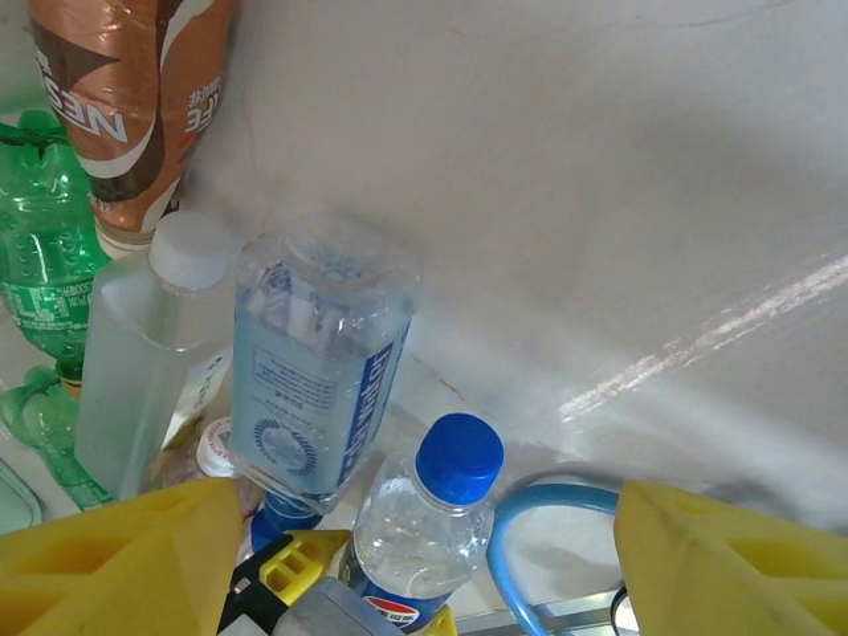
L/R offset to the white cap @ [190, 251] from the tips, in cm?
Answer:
9.6 cm left to line up with the white cap @ [190, 251].
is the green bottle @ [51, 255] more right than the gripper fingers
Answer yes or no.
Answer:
no
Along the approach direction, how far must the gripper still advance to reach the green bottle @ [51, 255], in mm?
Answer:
Close to 162 mm.
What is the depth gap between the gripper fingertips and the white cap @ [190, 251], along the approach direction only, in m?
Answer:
Something like 0.129 m.
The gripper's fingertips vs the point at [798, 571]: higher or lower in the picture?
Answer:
In the picture, the gripper's fingertips appear higher than the point at [798, 571].
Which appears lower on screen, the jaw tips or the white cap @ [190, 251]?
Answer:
In the image, the jaw tips appear lower than the white cap @ [190, 251].
